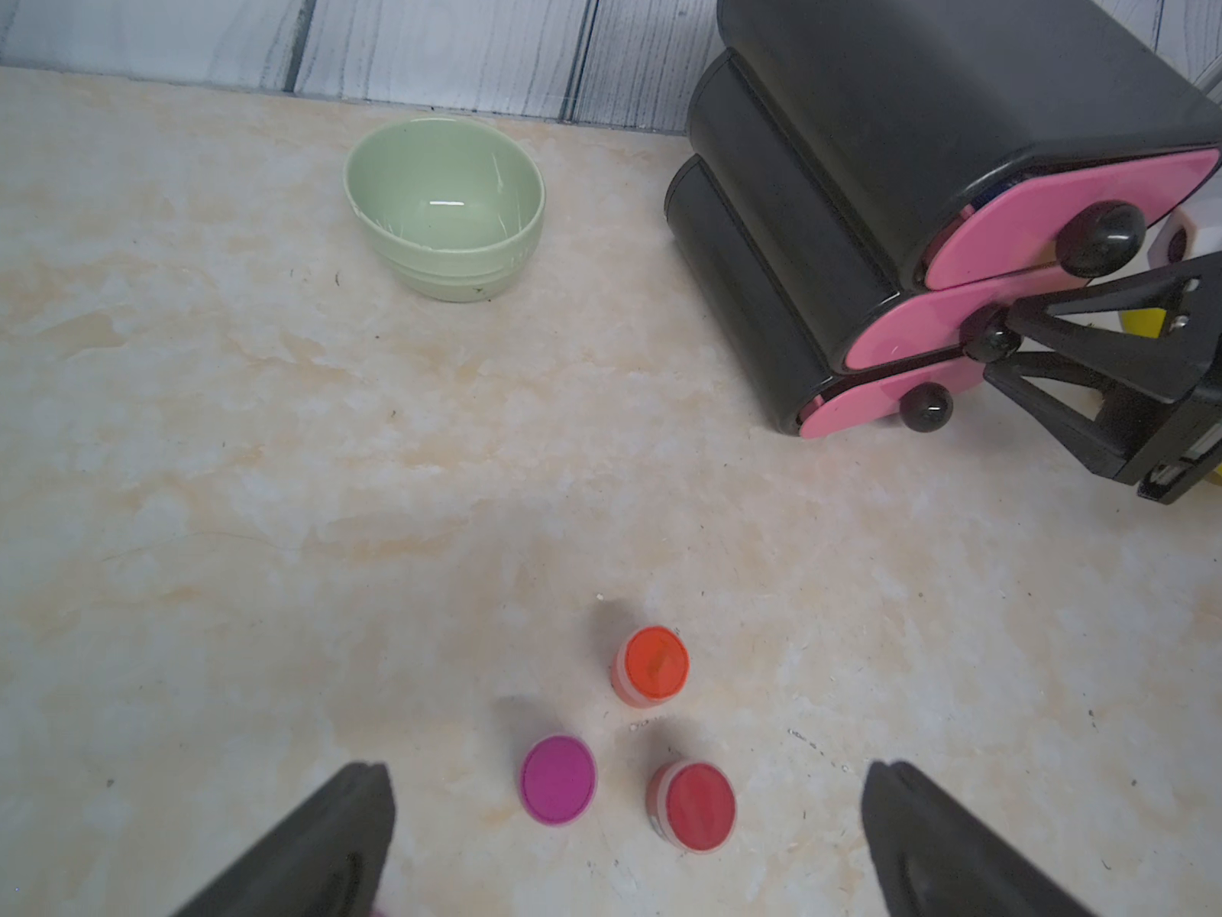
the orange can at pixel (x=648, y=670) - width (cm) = 3.7
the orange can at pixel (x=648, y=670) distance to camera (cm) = 23.2
